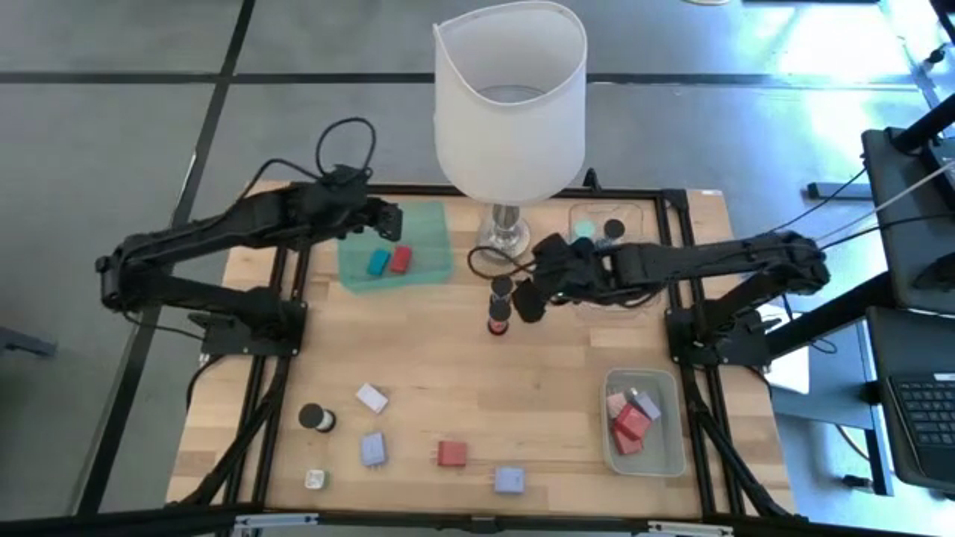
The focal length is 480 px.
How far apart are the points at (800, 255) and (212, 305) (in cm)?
93.8
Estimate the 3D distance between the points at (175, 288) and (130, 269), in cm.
11.8
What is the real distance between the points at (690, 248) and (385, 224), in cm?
46.5
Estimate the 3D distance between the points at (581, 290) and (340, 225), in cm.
38.6
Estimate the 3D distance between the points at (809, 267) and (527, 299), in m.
0.406
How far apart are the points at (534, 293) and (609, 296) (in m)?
0.147
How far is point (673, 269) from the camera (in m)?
0.660
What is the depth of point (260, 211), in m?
0.667
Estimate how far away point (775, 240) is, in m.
0.644
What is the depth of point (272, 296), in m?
0.930
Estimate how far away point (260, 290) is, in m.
0.908
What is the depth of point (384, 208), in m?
0.778
